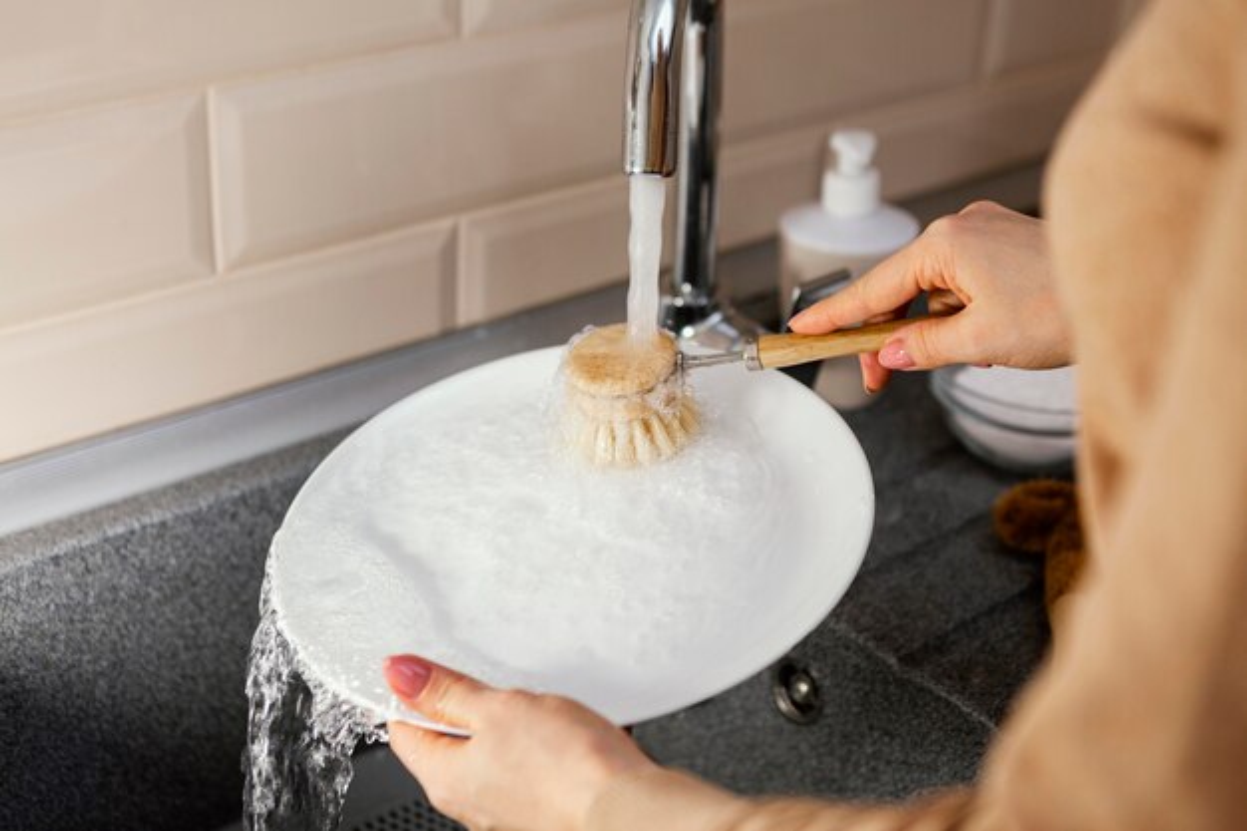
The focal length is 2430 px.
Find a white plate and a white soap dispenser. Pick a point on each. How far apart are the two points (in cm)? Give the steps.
White plate: at (574, 547), depth ≈ 112.0 cm
White soap dispenser: at (841, 242), depth ≈ 138.0 cm
Offset across the image ≈ 21.7 cm
Depth offset = 138.0 - 112.0 = 26.0 cm
Straight-line distance = √(offset across the image² + depth offset²) = √(21.7² + 26.0²) = 33.9 cm
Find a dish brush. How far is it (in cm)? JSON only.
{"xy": [658, 393], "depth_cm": 115.4}
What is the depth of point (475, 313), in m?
1.359
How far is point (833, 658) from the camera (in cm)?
123.2
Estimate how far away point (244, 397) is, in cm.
128.5
